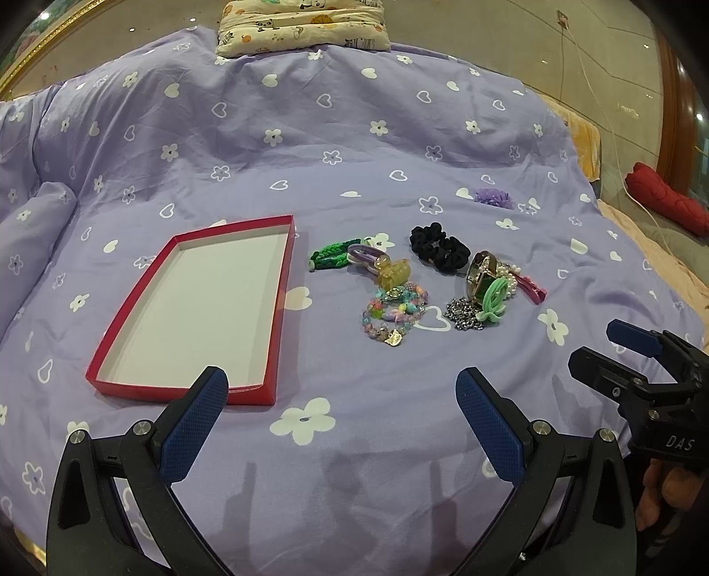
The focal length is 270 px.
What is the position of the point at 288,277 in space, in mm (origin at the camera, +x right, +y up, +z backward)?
(-63, 17, -319)

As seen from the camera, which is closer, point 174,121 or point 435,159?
point 174,121

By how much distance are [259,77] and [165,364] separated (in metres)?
0.612

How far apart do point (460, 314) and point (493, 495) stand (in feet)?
0.581

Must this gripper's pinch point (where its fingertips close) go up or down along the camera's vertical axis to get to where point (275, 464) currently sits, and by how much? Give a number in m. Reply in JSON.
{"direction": "down", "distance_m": 0.069}

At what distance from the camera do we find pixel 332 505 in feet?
0.393

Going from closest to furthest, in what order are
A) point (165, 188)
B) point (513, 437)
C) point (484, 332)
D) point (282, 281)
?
point (513, 437), point (484, 332), point (282, 281), point (165, 188)

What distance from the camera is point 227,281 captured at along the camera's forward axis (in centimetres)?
32.4

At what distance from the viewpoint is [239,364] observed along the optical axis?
0.737ft

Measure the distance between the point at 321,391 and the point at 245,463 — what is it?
7.8cm

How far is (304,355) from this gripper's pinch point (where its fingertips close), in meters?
0.105

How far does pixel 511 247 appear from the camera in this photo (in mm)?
350

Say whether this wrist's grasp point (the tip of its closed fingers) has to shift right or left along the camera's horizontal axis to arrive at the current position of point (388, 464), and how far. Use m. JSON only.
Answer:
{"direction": "right", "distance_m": 0.028}

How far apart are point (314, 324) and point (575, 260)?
0.425 m

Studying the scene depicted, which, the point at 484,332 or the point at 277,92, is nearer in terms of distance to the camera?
the point at 484,332

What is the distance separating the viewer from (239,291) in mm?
307

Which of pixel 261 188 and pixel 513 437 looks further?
pixel 261 188

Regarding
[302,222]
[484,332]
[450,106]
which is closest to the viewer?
[484,332]

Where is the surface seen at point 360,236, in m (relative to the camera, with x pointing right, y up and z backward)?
(0.025, 0.078, -0.381)

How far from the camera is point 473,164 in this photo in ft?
1.878

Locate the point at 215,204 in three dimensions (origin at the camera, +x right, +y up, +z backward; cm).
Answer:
(-24.4, 16.9, -47.0)

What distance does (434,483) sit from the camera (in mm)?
125

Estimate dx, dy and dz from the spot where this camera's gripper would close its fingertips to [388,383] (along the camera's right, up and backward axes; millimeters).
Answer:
(34, -32, -60)

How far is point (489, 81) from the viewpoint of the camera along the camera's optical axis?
54.6 centimetres

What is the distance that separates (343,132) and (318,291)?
44.8cm

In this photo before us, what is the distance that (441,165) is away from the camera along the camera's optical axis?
0.568 metres

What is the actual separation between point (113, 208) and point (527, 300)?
2.623 feet
